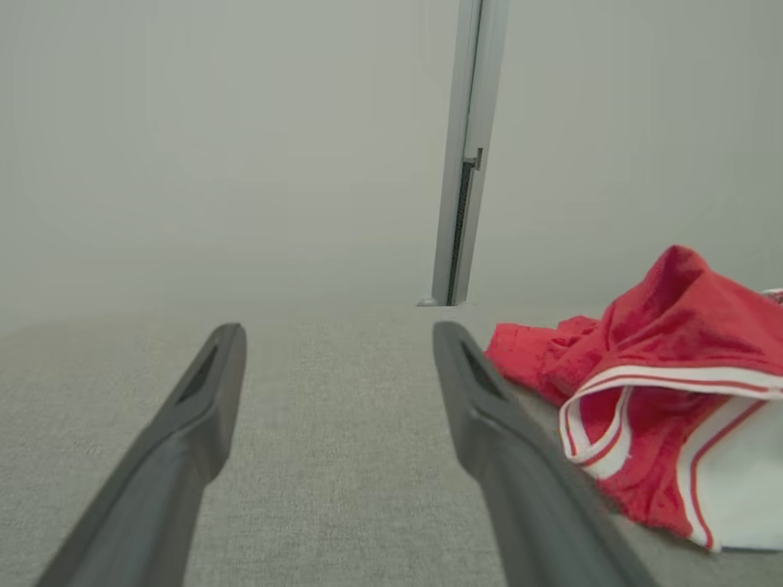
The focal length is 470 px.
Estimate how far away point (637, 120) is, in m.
0.711
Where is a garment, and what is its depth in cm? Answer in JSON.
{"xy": [711, 434], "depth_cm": 27.3}
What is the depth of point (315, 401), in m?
0.337
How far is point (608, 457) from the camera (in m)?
0.249
